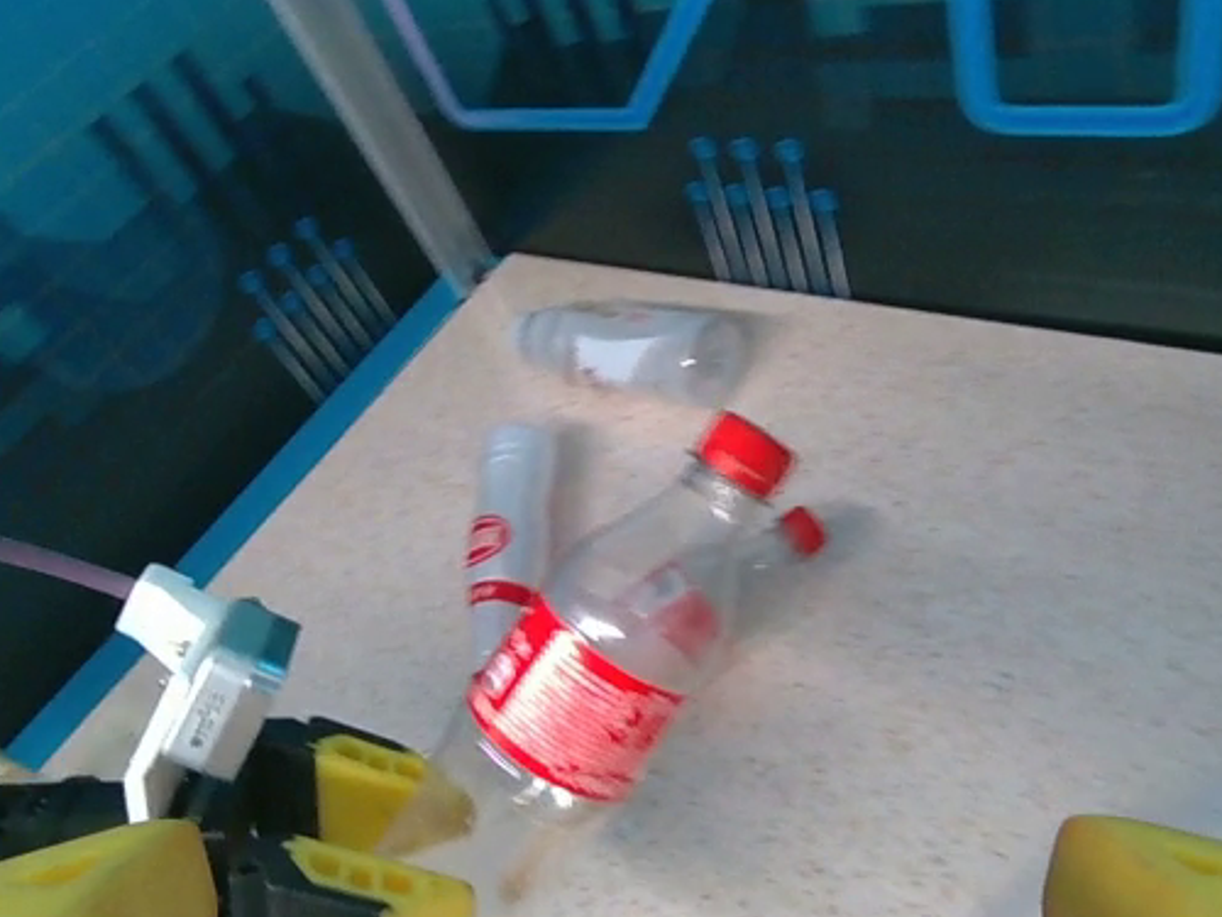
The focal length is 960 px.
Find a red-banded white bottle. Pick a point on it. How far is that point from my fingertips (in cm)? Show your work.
Where the fingertips would meet: at (626, 869), depth ≈ 9.3 cm
Red-banded white bottle: at (556, 729), depth ≈ 29.9 cm
Ahead = object depth - fingertip depth = 29.9 - 9.3 = 20.6 cm
Right of the fingertips ≈ -1.9 cm
Down from the fingertips ≈ 3.3 cm
Distance = sqrt(ahead^2 + right^2 + down^2) = sqrt(20.6^2 + (-1.9)^2 + 3.3^2) = 20.9 cm
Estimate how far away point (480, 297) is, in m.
0.923
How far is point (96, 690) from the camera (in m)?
0.781
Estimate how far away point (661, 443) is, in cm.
70.4
